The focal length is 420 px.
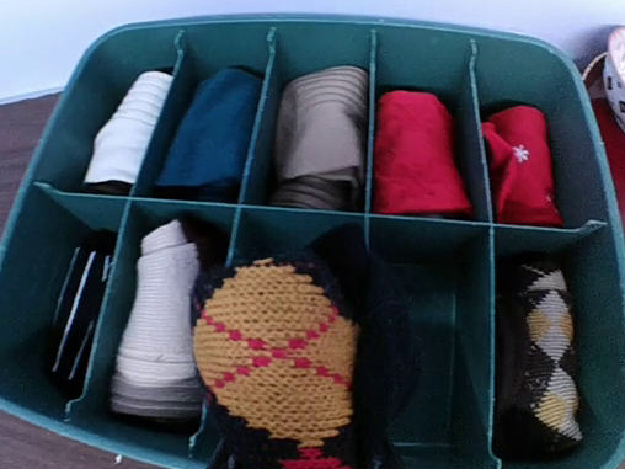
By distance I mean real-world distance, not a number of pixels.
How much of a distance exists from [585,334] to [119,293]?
231 millimetres

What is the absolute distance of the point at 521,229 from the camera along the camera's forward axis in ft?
0.605

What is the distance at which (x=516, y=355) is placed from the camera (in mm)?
177

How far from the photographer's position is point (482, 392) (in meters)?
0.168

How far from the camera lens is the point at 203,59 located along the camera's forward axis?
0.815ft

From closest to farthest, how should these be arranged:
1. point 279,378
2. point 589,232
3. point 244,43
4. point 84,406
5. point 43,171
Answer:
point 279,378 < point 84,406 < point 589,232 < point 43,171 < point 244,43

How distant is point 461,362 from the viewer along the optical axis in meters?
0.213

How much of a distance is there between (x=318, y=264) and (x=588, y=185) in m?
0.181

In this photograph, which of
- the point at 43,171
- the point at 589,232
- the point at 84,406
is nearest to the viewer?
the point at 84,406

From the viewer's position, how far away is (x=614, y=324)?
0.504 ft

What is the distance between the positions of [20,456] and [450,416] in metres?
0.280

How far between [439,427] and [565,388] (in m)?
0.077

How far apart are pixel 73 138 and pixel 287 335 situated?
0.718 ft

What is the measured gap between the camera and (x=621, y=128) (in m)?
0.271

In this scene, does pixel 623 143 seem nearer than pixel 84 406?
No

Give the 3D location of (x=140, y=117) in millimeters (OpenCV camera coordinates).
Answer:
(-103, -70, 230)

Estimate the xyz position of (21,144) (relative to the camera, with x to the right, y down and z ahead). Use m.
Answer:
(-0.266, -0.080, 0.313)

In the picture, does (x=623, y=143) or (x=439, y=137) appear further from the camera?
(x=623, y=143)

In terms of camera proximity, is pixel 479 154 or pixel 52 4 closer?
pixel 479 154

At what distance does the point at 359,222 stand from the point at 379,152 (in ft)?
0.163

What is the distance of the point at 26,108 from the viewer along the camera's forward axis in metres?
0.331

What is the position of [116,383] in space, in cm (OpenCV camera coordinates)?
(-9.3, 7.2, 17.6)

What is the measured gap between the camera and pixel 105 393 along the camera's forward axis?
0.172 meters
